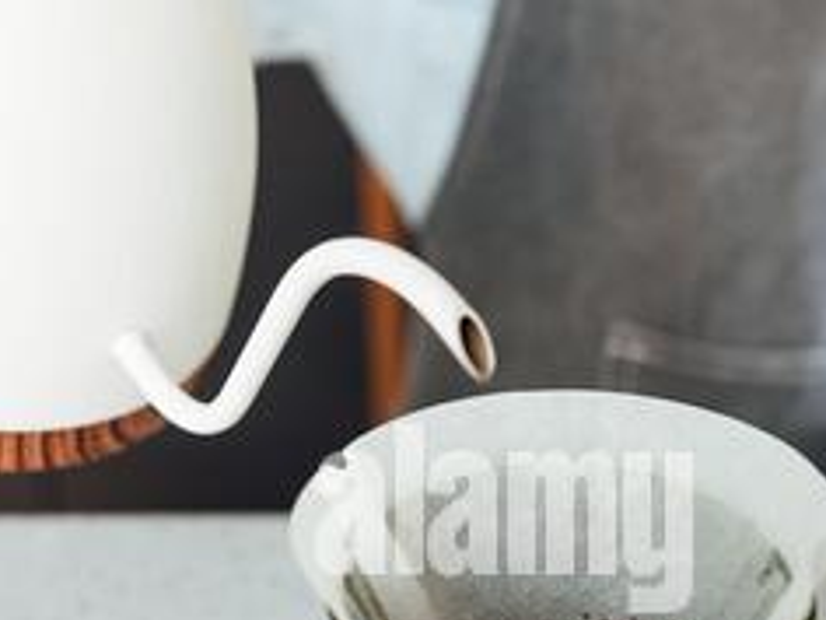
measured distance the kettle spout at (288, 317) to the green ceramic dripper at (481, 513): 7 centimeters
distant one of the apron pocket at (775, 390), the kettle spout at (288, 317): The apron pocket
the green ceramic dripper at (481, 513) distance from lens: 61 centimeters
